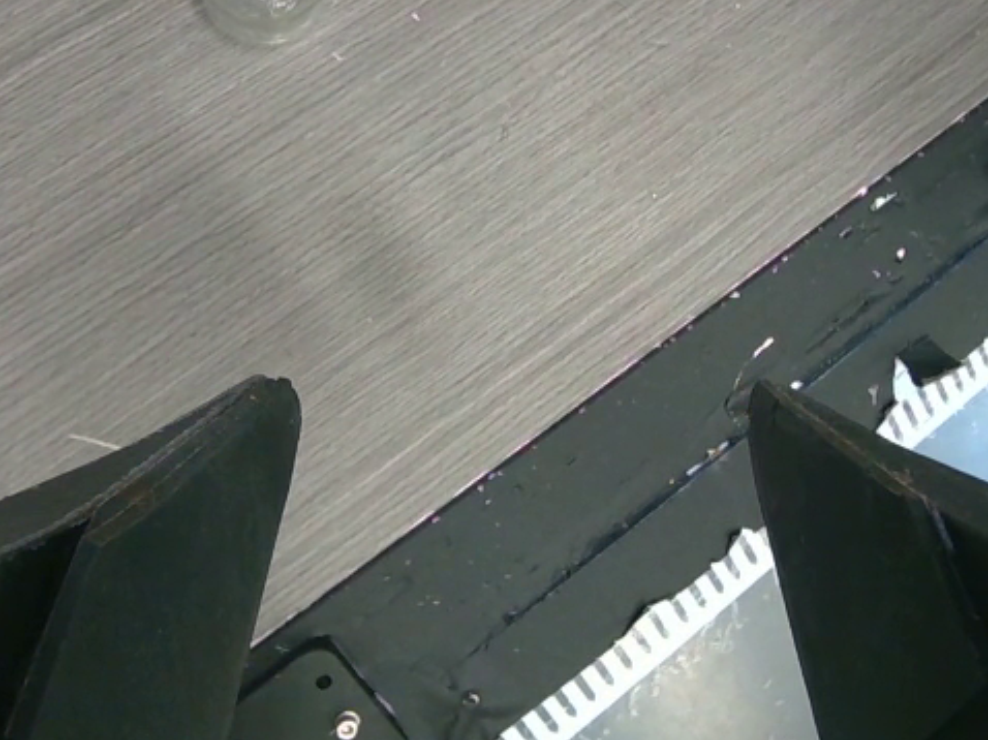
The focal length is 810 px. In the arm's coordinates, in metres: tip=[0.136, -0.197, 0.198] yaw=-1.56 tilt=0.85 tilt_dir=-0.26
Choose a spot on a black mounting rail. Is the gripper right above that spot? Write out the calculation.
Black mounting rail: pixel (559, 517)
Going straight down, the gripper lands at: (386, 309)
Offset right in the image ≈ 0.075 m
Offset up in the image ≈ -0.093 m
Image right, in the arm's axes = (cos(yaw), sin(yaw)) = (cos(-1.56), sin(-1.56)) = (0.011, -1.000)
Image up, in the arm's axes = (-sin(yaw), cos(yaw)) = (1.000, 0.011)
Move = offset right × image right + offset up × image up = 0.075 × (0.011, -1.000) + (-0.093) × (1.000, 0.011) = (-0.092, -0.076) m
Target = tip + move = (0.136, -0.197) + (-0.092, -0.076) = (0.044, -0.273) m
Length of the move = √((-0.092)² + (-0.076)²) = 0.119 m
Lined up (within 0.02 m)? 0.119 ≥ 0.02, so no
